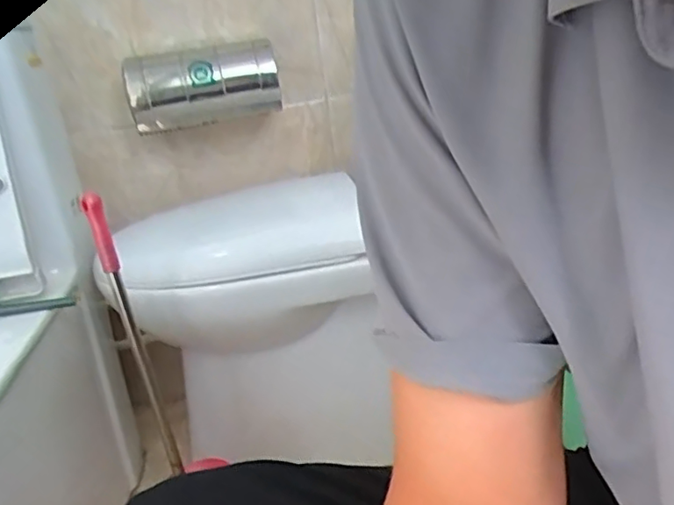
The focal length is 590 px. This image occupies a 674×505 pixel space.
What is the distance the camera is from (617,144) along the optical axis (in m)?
0.187

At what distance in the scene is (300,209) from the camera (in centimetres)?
105.0

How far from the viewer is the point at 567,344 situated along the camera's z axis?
0.744 ft

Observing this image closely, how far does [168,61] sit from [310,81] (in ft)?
0.804

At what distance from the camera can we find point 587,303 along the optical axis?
21.8 cm

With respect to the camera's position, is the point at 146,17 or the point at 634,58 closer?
the point at 634,58

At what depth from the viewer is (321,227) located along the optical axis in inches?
41.78

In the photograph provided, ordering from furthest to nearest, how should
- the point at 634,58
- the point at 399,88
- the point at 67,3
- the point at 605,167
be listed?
the point at 67,3 > the point at 399,88 > the point at 605,167 > the point at 634,58

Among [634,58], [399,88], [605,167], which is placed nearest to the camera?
[634,58]

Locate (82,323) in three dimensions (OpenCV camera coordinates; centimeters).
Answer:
(-37.8, 10.5, 88.1)

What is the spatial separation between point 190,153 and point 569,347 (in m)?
0.930

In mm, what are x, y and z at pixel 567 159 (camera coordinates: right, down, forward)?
(78, -32, 201)

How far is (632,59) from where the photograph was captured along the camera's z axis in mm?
178

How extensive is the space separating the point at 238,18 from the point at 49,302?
563mm

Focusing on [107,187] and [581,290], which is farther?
[107,187]

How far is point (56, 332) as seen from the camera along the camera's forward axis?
0.767m

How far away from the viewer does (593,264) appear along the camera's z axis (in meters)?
0.212

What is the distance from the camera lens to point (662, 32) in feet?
0.500

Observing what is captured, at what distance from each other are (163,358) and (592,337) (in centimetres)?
96.8

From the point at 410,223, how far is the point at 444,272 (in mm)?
25

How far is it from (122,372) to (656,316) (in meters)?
1.006

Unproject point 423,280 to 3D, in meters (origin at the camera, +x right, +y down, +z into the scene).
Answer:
(0.035, 0.011, 0.241)
